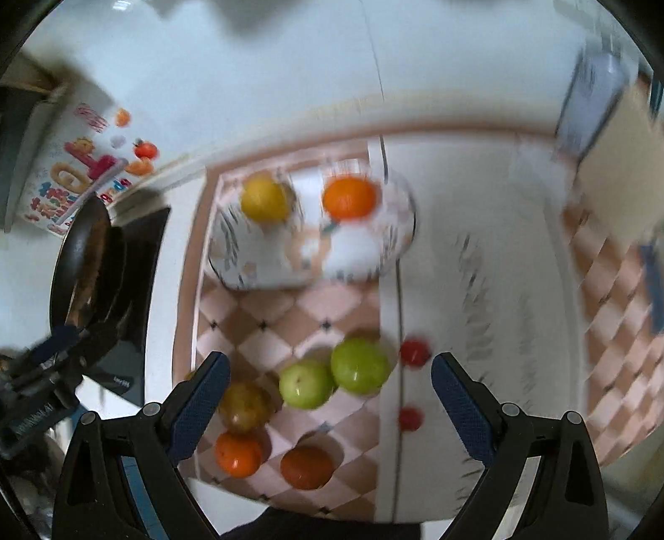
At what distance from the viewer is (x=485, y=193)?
292 millimetres

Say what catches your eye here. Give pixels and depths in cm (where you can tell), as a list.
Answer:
- checkered mat [289, 307]: 31.4 cm
- orange [349, 198]: 27.7 cm
- yellow fruit [264, 198]: 30.7 cm
- pan [86, 265]
- plate [264, 265]: 33.4 cm

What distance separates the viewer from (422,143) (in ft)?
1.117

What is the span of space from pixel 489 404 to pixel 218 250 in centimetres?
36.3

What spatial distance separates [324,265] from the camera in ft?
1.013

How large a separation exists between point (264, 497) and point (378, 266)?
34.0 centimetres

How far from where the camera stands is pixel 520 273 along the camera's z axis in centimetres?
24.9

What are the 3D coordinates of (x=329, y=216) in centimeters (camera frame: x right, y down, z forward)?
(-0.3, -6.3, 30.3)

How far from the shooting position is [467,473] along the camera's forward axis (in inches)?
7.60

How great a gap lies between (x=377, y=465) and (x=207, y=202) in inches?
18.95

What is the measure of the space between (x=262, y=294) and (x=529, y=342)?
33.6cm

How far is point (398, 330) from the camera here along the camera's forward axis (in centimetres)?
27.2

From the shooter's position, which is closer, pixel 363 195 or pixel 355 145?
pixel 363 195

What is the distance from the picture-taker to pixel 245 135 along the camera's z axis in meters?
0.392

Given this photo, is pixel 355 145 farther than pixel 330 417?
Yes

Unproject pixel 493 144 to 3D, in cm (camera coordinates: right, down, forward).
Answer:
(24.9, -19.8, 31.0)

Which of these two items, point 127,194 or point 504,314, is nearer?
point 504,314

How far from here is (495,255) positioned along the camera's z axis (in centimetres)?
26.5
